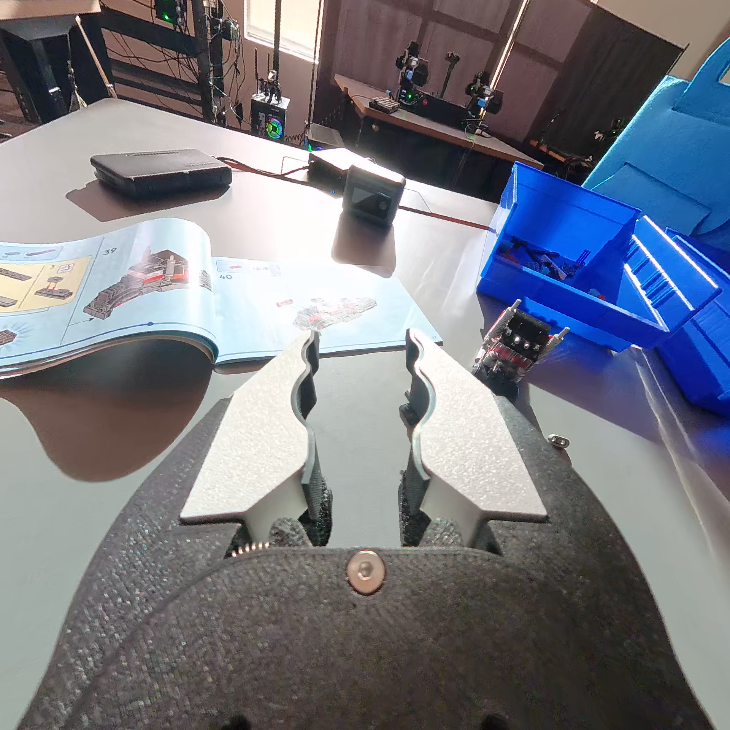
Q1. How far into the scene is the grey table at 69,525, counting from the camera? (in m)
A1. Approx. 0.132 m.

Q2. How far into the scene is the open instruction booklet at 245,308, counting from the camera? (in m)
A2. Approx. 0.247 m.

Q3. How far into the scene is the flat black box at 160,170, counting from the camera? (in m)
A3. Approx. 0.319 m.

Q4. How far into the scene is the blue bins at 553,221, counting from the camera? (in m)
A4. Approx. 0.523 m.

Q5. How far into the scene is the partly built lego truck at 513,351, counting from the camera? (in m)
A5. Approx. 0.239 m.

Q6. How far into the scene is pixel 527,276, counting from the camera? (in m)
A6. Approx. 0.331 m.

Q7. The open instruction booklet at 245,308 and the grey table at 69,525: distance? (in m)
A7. Approx. 0.165 m.

